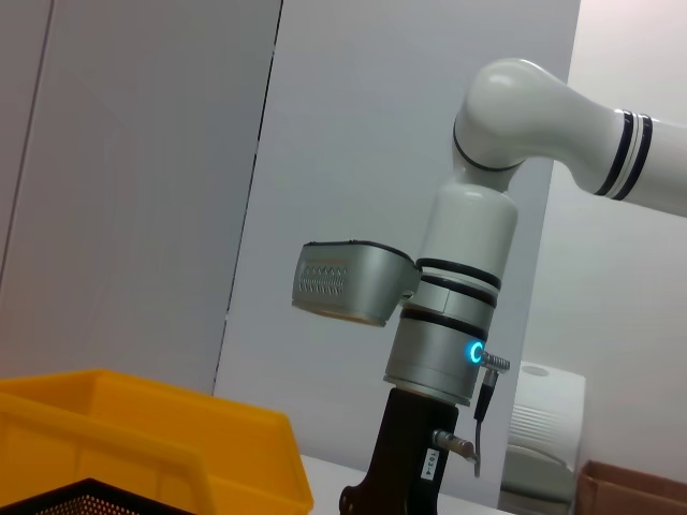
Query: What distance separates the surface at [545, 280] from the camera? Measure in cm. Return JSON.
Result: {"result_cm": 254}
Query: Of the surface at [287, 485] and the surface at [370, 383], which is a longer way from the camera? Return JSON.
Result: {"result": "surface at [370, 383]"}
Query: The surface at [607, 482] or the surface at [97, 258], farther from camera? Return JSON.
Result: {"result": "surface at [607, 482]"}
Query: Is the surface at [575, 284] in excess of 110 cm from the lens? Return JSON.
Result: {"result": true}
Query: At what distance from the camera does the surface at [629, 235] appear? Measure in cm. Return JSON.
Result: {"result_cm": 247}
